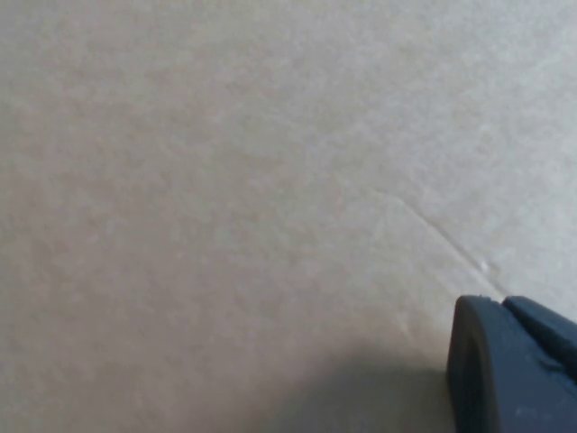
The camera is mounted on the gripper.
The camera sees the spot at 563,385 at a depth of 3.3 in.
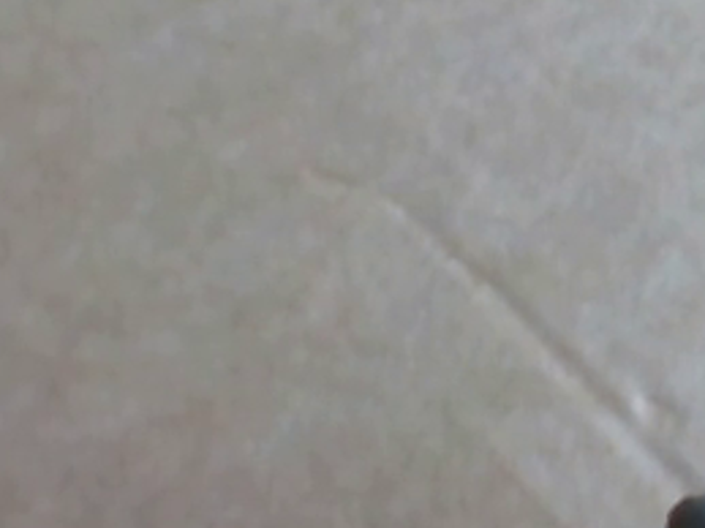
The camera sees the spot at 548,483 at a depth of 4.9 in.
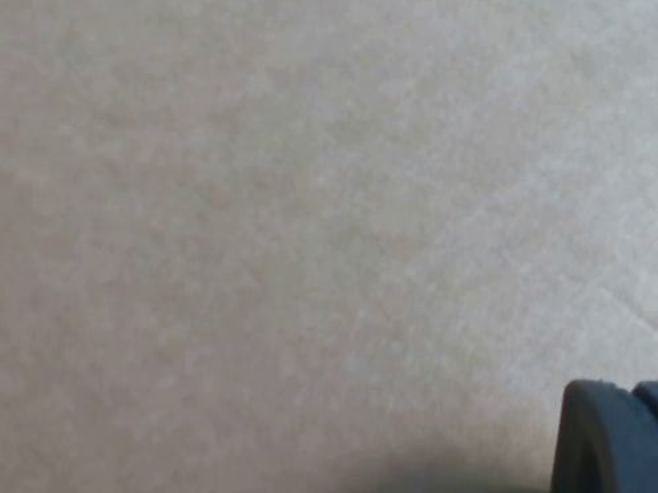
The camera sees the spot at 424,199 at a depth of 5.3 in.
